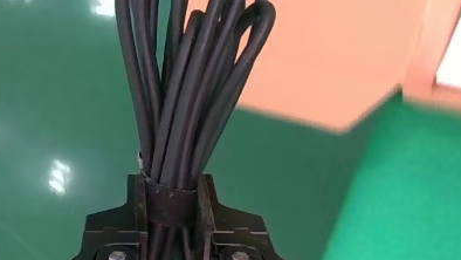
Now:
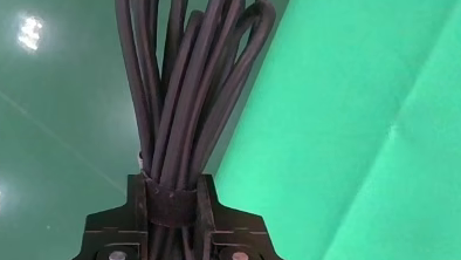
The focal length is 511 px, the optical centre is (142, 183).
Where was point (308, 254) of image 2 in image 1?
out of view
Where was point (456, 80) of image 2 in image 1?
out of view
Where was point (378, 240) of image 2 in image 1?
out of view
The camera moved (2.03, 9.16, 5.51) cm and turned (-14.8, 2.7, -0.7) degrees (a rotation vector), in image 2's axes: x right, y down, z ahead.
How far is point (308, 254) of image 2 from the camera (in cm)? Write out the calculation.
Match in image 1: out of view, so can't triangulate
Estimated depth ≈ 41.9 cm
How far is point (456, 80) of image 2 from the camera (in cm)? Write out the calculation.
Match in image 1: out of view, so can't triangulate
Estimated depth ≈ 33.5 cm
